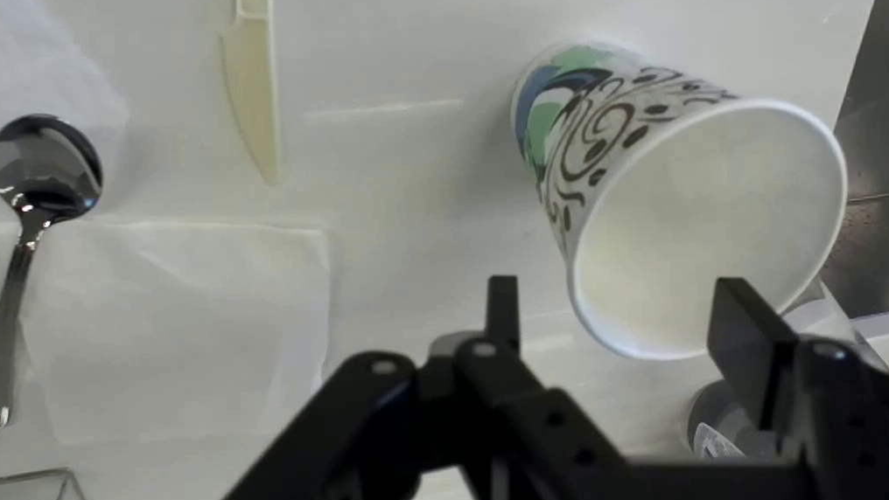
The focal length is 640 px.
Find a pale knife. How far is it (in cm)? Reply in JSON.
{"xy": [252, 90], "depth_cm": 24.2}
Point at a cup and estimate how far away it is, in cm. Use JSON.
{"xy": [602, 129], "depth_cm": 18.4}
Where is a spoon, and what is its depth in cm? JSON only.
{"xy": [16, 300], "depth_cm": 26.2}
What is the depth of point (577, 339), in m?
0.36
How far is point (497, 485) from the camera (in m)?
0.10
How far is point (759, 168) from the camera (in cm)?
19.5
